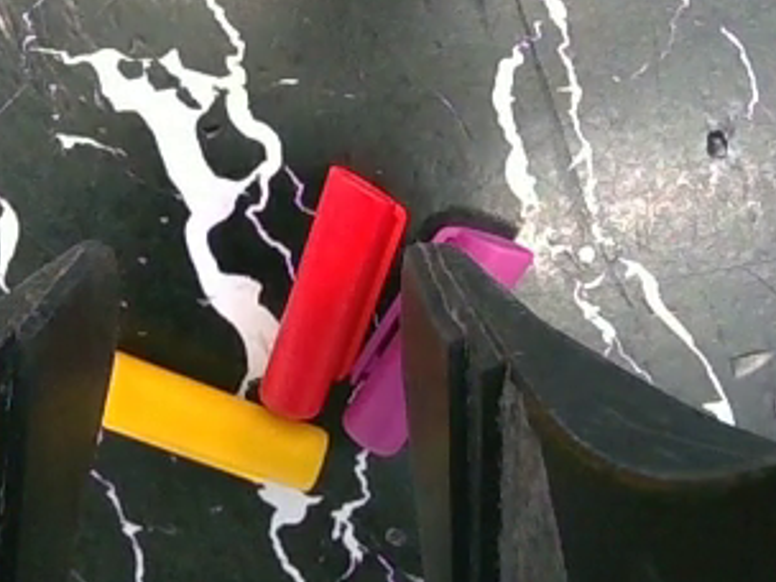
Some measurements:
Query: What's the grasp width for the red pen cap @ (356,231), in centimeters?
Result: 1.4 cm
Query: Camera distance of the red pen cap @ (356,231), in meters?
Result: 0.159 m
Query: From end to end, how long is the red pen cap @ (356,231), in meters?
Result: 0.041 m
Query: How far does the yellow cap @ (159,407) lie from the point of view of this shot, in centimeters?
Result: 16.6 cm
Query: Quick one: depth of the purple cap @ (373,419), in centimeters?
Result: 16.5 cm
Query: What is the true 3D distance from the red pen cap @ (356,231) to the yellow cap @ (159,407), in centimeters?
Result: 4.4 cm
